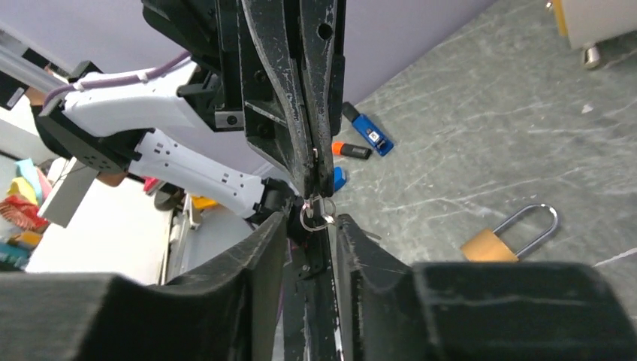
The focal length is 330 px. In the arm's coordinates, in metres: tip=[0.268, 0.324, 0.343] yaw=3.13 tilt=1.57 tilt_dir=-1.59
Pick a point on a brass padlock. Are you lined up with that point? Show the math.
Brass padlock: pixel (485, 248)
Going straight down, the gripper lands at: (516, 351)
Gap right in the picture: about 0.009 m (as if seen from straight overhead; perspective puts the point's pixel left of the landing spot)
Gap up in the picture: about 0.111 m
Picture right, in the arm's axes = (cos(yaw), sin(yaw)) = (cos(3.13), sin(3.13)) = (-1.000, 0.012)
Picture up, in the arm's axes = (-sin(yaw), cos(yaw)) = (-0.012, -1.000)
Move = gap right * picture right + gap up * picture up = 0.009 * (-1.000, 0.012) + 0.111 * (-0.012, -1.000) = (-0.010, -0.111) m
New position = tip + move = (0.268, 0.324) + (-0.010, -0.111) = (0.258, 0.213) m
Distance to move = sqrt((-0.010)^2 + (-0.111)^2) = 0.111 m
Lined up (within 0.02 m)? 0.111 >= 0.02, so no
